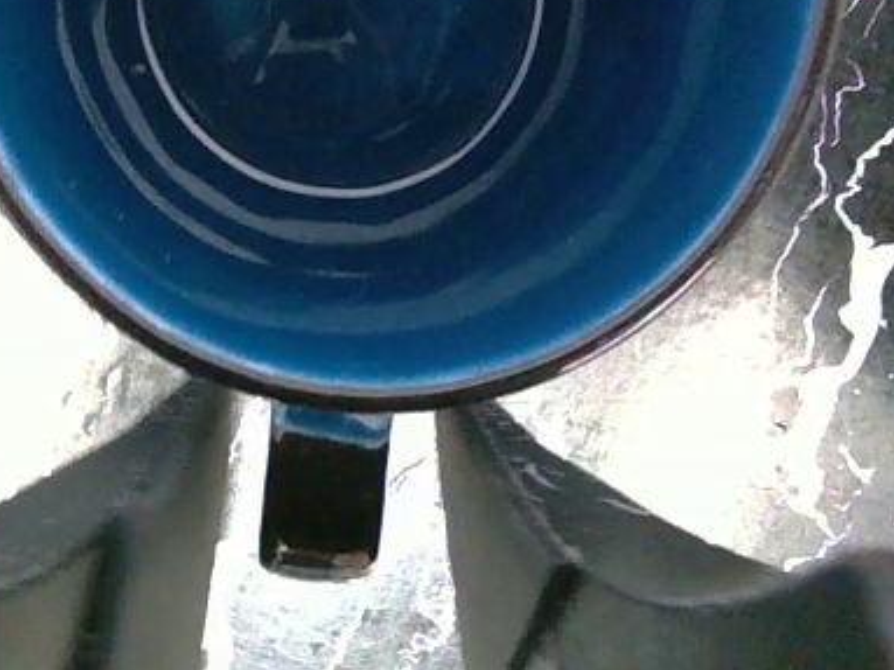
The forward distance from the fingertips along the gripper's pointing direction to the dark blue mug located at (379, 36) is five centimetres.
